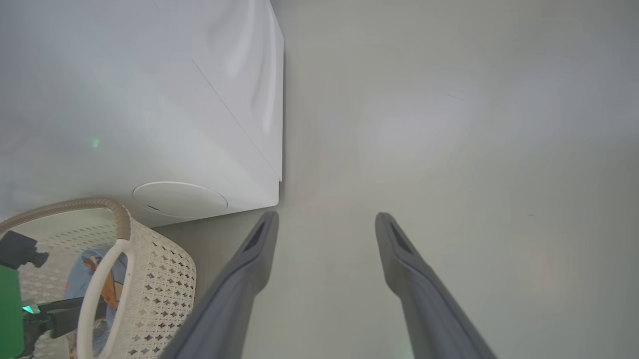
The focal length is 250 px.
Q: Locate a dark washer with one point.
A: dark washer not found
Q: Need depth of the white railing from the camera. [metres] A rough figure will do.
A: no white railing in view
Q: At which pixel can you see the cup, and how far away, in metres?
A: not in this picture
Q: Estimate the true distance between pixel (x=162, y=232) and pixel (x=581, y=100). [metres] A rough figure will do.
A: 0.66
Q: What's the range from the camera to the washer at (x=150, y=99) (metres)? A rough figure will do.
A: 0.17
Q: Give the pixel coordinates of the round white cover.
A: (x=179, y=199)
